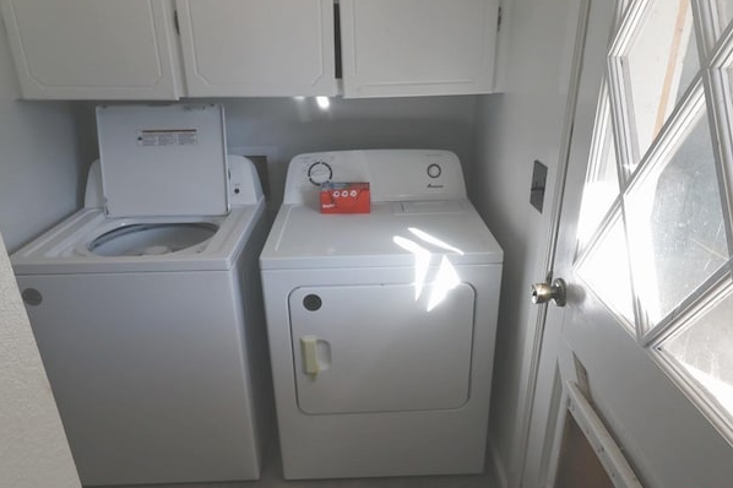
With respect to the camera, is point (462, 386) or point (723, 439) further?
point (462, 386)

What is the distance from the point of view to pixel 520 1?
4.92ft

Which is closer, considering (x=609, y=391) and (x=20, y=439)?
(x=20, y=439)

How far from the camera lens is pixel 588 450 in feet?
3.33

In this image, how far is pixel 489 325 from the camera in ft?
5.19

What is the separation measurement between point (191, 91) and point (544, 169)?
3.71 feet

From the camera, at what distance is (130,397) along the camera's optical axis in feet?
5.45

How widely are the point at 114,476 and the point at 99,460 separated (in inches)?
3.3

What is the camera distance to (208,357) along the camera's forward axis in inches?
63.1

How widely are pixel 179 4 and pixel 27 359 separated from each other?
4.21 feet

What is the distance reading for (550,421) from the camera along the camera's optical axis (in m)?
1.20

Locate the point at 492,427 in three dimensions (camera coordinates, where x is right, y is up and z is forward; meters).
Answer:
(0.49, -0.72, 1.95)

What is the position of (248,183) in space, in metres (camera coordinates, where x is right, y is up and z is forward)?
(-0.46, 0.24, 1.95)

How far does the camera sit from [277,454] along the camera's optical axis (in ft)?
6.39

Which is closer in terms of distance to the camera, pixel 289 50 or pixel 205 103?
pixel 289 50

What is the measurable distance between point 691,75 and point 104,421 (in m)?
1.87

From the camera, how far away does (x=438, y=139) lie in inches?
84.5

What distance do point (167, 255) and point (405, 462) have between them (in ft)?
3.61

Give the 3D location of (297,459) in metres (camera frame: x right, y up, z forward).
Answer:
(-0.25, -0.77, 1.79)

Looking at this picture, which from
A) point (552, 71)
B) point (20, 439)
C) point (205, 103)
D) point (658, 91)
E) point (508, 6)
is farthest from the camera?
point (205, 103)

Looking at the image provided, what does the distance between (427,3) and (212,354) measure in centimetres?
129

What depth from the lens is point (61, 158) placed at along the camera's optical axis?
189 cm

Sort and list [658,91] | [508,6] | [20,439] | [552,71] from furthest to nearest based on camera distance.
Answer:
[508,6] → [552,71] → [658,91] → [20,439]
